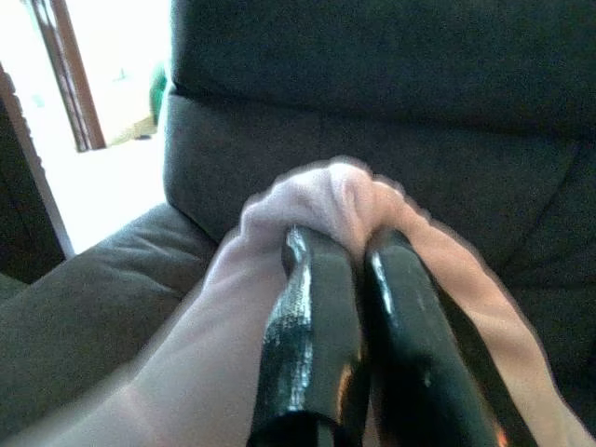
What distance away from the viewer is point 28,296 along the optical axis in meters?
0.430

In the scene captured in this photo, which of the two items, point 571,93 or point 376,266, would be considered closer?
point 376,266

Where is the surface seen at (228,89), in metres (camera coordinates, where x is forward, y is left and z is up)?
(0.520, 0.096, 0.175)

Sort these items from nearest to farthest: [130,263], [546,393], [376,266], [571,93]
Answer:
[376,266] < [546,393] < [571,93] < [130,263]

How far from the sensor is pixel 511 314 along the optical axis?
0.109 meters

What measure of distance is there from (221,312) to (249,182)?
41.1cm

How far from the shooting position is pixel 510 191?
0.445 meters

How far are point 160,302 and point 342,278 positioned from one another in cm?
43.4

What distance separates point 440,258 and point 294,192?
4.8 centimetres

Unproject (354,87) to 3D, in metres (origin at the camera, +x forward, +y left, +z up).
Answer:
(0.458, -0.069, 0.157)

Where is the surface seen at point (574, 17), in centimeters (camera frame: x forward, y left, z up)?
(38.0, -27.9, 20.0)

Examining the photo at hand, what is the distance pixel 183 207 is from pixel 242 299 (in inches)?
19.19

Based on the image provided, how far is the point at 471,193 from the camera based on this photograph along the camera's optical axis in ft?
1.483

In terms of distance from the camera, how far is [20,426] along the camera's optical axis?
31.1 cm

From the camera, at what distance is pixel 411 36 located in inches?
16.47

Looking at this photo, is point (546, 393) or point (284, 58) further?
point (284, 58)

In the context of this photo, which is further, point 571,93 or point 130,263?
point 130,263

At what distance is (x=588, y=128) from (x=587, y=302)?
208 mm

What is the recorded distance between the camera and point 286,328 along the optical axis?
2.33 inches

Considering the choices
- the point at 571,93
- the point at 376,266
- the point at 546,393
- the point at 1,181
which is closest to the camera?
the point at 376,266

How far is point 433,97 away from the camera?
0.438m

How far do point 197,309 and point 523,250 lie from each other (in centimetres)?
45.4

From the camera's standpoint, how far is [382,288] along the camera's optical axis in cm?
6.7
